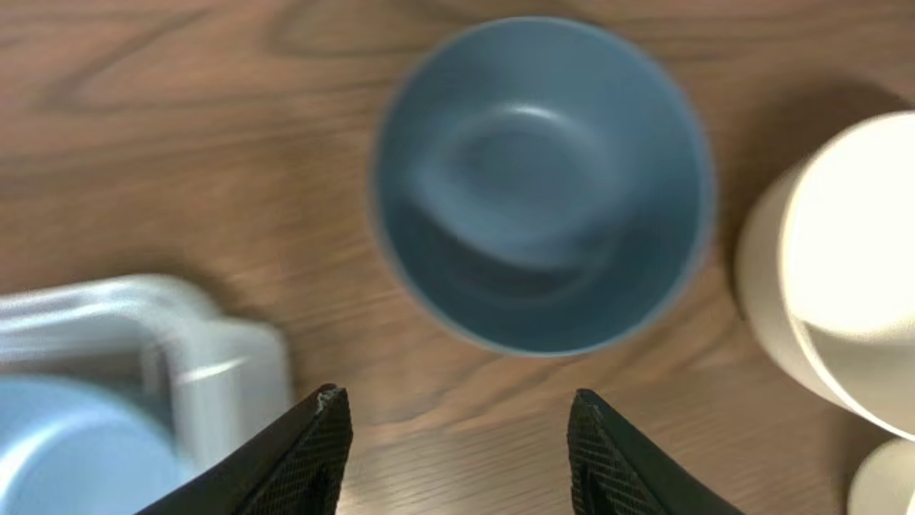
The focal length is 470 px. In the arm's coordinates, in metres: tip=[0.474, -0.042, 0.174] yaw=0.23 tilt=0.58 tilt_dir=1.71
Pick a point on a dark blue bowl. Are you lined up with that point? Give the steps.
Dark blue bowl: pixel (545, 178)
Going straight down, the gripper lands at: (435, 360)
Offset right in the picture ≈ 0.067 m
Offset up in the picture ≈ 0.112 m
Picture right, in the arm's axes = (cos(yaw), sin(yaw)) = (cos(0.23), sin(0.23)) = (0.974, 0.228)
Picture up, in the arm's axes = (-sin(yaw), cos(yaw)) = (-0.228, 0.974)
Move = offset right * picture right + offset up * picture up = 0.067 * (0.974, 0.228) + 0.112 * (-0.228, 0.974) = (0.040, 0.124) m
Target = tip + move = (0.474, -0.042) + (0.040, 0.124) = (0.514, 0.082) m
Length of the move = sqrt(0.040^2 + 0.124^2) = 0.130 m
Lined up (within 0.02 m)? 0.130 >= 0.02, so no
